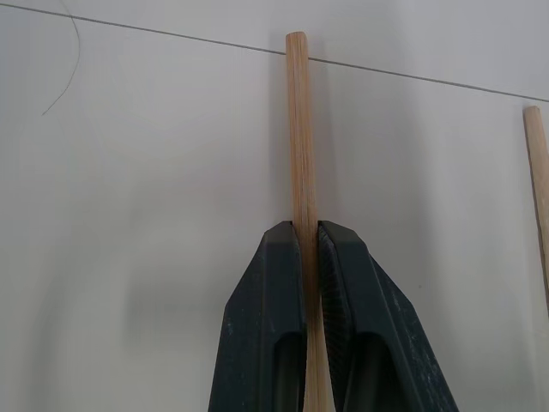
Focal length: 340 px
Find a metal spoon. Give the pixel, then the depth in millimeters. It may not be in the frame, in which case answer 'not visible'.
not visible

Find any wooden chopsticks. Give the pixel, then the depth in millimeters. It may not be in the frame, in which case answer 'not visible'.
column 299, row 129, 105 millimetres

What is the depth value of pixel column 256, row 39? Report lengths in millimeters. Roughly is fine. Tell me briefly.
Roughly 122 millimetres.

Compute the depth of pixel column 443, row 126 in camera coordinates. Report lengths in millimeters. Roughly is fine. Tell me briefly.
Approximately 121 millimetres.

